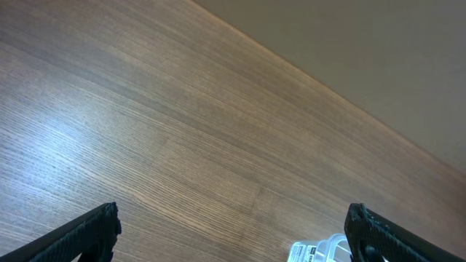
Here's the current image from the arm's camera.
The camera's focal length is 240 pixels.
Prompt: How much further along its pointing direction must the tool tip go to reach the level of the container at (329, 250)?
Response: 11.6 centimeters.

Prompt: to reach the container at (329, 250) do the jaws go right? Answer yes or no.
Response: Yes.

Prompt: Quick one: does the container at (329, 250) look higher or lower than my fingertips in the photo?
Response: Lower.

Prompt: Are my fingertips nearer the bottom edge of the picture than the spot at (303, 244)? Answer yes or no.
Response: No.

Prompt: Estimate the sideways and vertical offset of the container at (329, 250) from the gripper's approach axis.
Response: Right by 11.4 centimeters, down by 17.5 centimeters.

